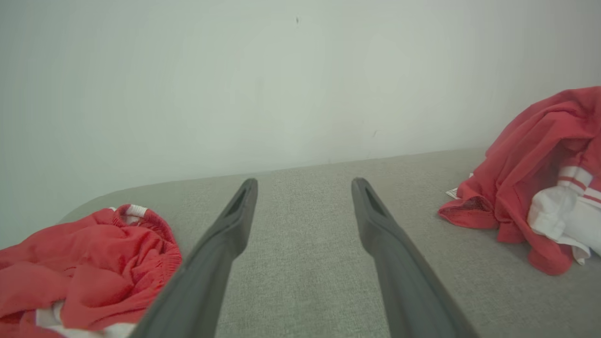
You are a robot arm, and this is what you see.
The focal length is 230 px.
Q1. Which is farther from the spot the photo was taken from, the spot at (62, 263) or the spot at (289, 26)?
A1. The spot at (289, 26)

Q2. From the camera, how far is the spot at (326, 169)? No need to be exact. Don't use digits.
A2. Forty-one centimetres

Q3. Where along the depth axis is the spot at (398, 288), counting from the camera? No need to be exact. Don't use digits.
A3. Six centimetres

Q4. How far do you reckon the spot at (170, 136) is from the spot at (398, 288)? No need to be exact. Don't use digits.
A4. Fifty-six centimetres

